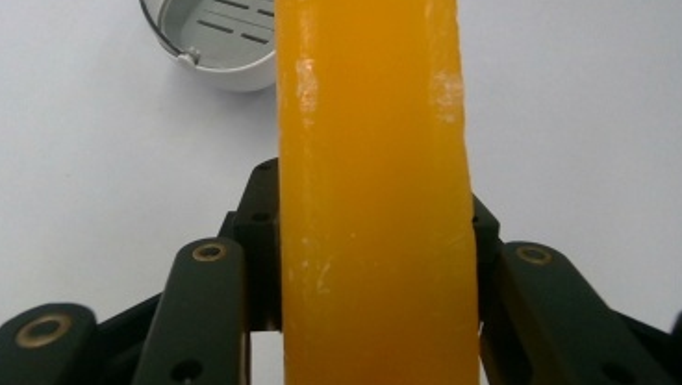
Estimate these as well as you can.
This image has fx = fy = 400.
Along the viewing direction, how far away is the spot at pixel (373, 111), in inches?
The depth is 2.8 inches.
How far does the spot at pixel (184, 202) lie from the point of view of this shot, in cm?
Estimated at 22.2 centimeters.
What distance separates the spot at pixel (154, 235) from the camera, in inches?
Somewhere near 8.5 inches.
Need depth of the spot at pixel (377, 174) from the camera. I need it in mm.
About 71 millimeters from the camera.
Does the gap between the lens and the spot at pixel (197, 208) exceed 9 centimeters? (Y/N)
Y
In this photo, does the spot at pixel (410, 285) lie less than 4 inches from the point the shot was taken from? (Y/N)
Y
